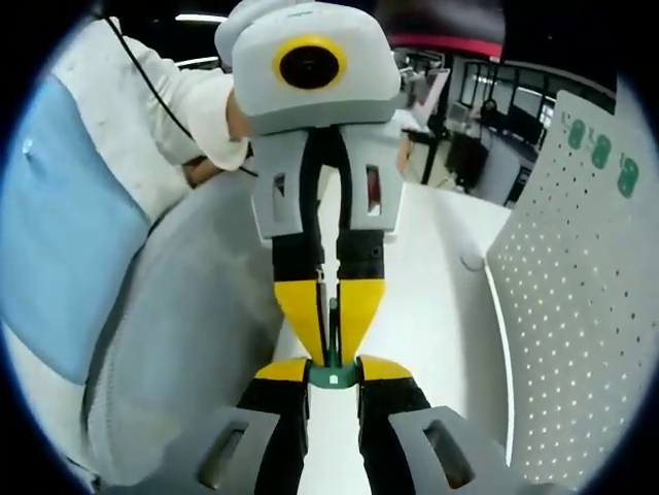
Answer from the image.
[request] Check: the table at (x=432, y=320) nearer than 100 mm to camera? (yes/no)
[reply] No.
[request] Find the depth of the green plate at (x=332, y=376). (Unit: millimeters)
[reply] About 98 mm.
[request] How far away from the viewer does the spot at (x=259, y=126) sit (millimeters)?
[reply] About 95 mm.
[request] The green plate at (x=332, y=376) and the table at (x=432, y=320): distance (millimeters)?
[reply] About 249 mm.
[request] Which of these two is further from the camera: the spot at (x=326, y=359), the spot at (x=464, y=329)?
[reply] The spot at (x=464, y=329).
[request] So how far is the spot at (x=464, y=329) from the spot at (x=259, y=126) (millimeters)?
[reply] About 356 mm.
